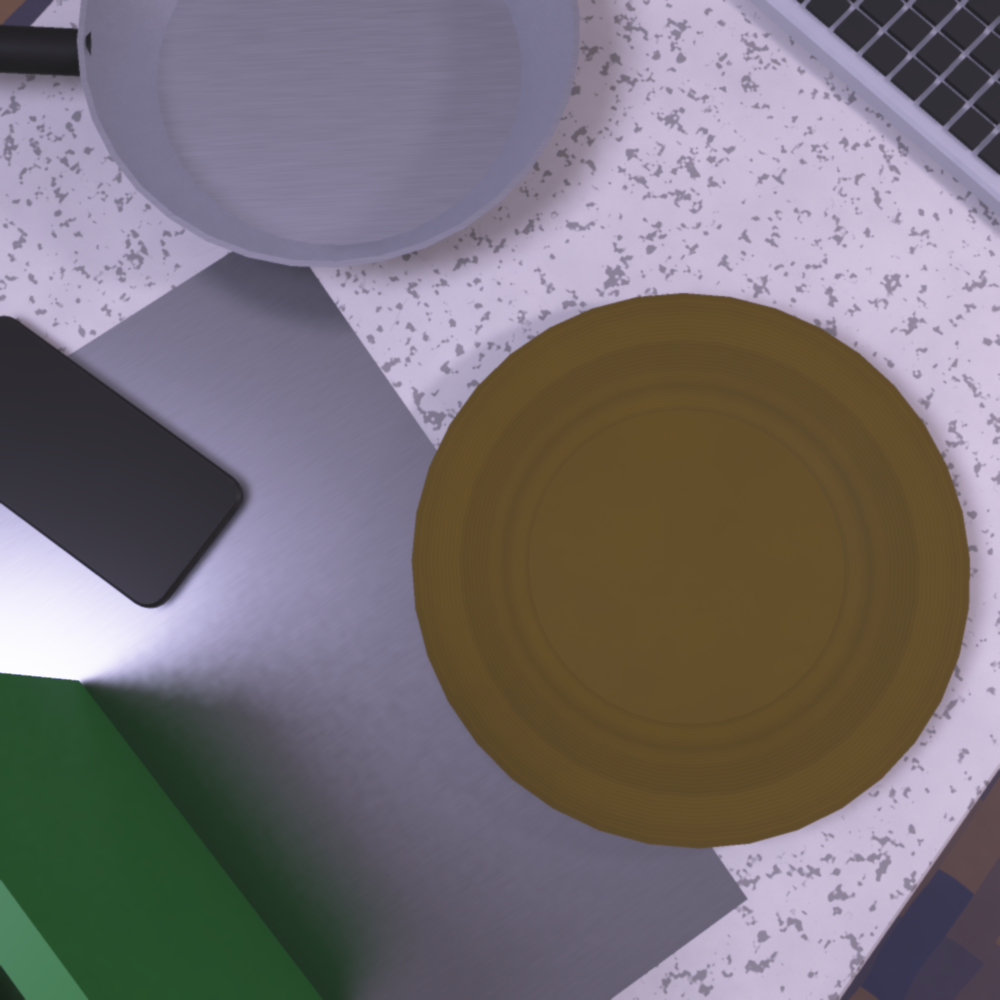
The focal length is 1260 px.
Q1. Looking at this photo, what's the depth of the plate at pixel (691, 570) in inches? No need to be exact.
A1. 24 in from the camera.

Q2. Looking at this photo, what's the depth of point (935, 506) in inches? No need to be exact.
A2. 23 in from the camera.

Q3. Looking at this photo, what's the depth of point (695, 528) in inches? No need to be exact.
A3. 24 in from the camera.

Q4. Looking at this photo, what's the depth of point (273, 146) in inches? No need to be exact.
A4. 25 in from the camera.

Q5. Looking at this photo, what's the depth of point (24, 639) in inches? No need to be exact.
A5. 23 in from the camera.

